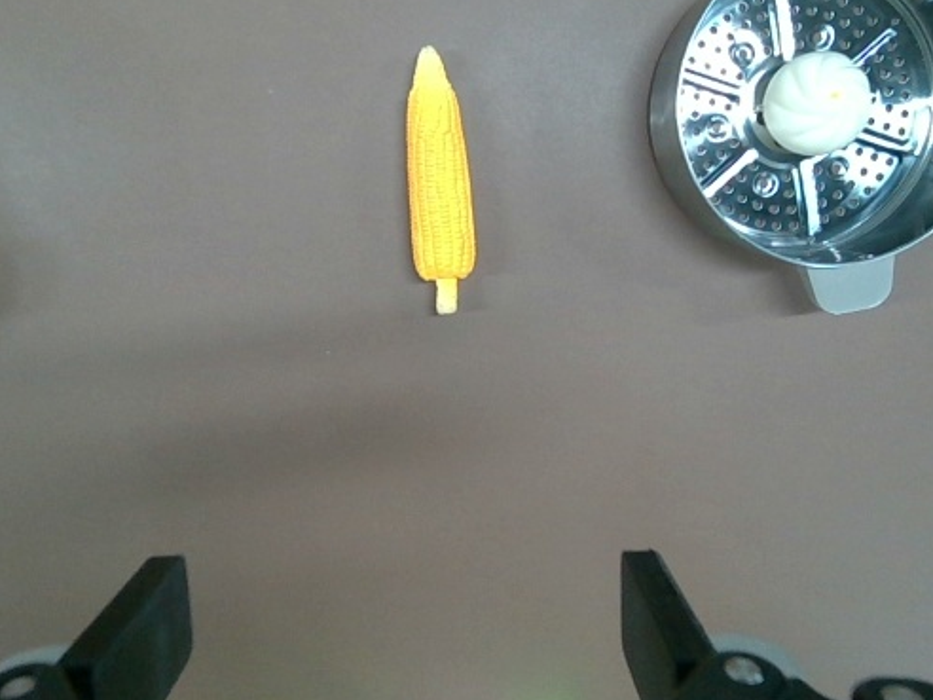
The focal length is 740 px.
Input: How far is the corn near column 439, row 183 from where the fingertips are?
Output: approx. 42.6 cm
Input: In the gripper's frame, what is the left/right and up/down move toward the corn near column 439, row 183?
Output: 0.2 cm right, then 10.0 cm up
